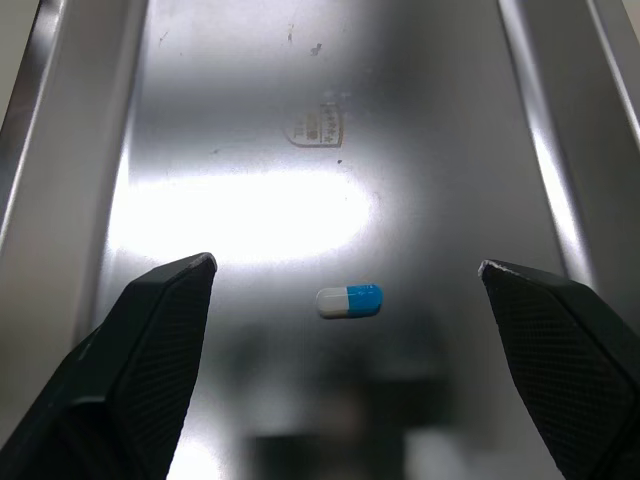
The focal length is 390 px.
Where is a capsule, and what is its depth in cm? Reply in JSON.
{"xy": [350, 302], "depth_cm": 12.4}
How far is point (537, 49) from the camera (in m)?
0.155
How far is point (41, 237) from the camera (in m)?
0.118
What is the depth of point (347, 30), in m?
0.167
